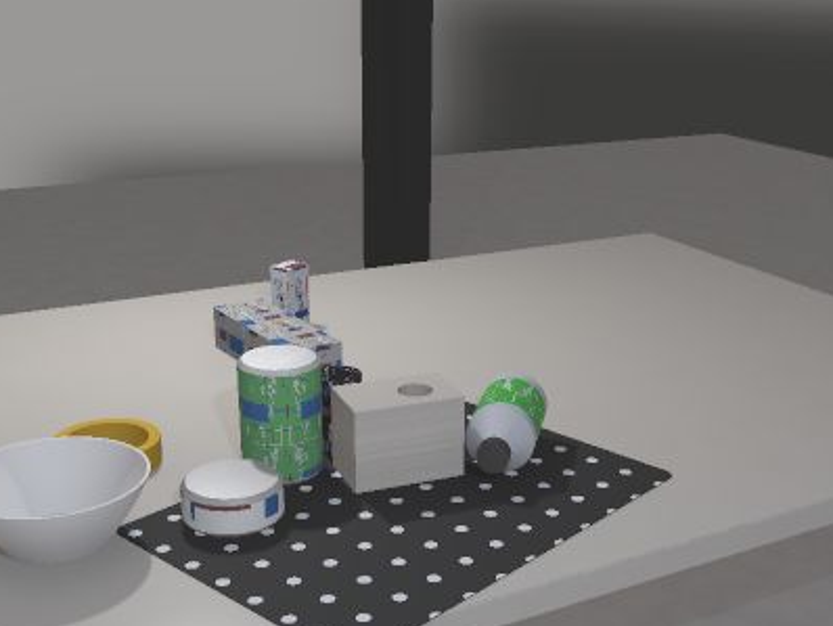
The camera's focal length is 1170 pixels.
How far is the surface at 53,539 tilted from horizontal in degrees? 58
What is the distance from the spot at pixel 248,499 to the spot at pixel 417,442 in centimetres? 17.0
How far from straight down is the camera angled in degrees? 72
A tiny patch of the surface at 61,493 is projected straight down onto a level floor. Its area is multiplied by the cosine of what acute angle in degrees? 55
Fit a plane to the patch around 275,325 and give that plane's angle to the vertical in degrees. 90
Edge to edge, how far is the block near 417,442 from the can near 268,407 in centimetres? 0.9
